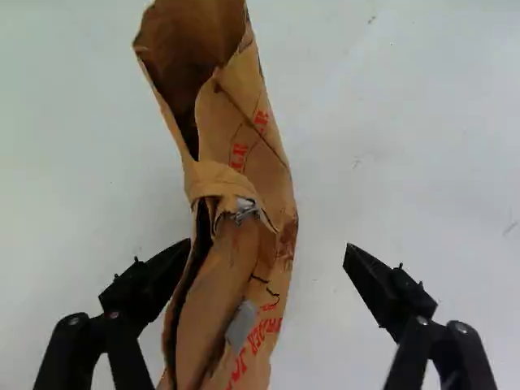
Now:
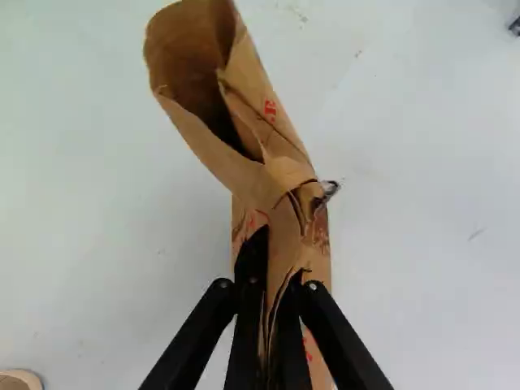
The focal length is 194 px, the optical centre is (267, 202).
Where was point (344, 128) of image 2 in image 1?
[359, 101]
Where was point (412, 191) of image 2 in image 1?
[440, 176]
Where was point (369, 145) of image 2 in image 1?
[388, 121]
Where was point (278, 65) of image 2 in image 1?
[279, 29]
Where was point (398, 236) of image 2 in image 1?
[425, 229]
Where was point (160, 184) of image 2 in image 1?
[136, 167]
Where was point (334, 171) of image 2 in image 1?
[347, 152]
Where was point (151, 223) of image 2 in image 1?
[124, 214]
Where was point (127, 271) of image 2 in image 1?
[93, 273]
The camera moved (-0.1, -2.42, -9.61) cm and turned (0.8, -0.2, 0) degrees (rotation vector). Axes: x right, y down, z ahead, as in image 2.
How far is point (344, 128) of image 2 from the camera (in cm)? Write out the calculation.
Match in image 1: (359, 101)
Lens distortion: small
With the camera's turn undone = (359, 101) rotated by (-0.8, 0.2, 0) degrees = (359, 104)
Shift in y = 104 - 128 = -24 px
Pixels from centre = 104 - 202 = -98 px
Depth = (focal length · move down - pixels from centre · move ahead) / shift = (194 · (-2.42) - (-98) · (-9.61)) / (-24) = (-469.48 - 941.78) / (-24) = -1411.26 / (-24) = 58.8 cm
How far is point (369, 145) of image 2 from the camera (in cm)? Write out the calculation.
Match in image 1: (388, 121)
Lens distortion: small
With the camera's turn undone = (388, 121) rotated by (-0.8, 0.2, 0) degrees = (388, 124)
Shift in y = 124 - 145 = -21 px
Pixels from centre = 124 - 202 = -78 px
Depth = (focal length · move down - pixels from centre · move ahead) / shift = (194 · (-2.42) - (-78) · (-9.61)) / (-21) = (-469.48 - 749.58) / (-21) = -1219.06 / (-21) = 58.1 cm
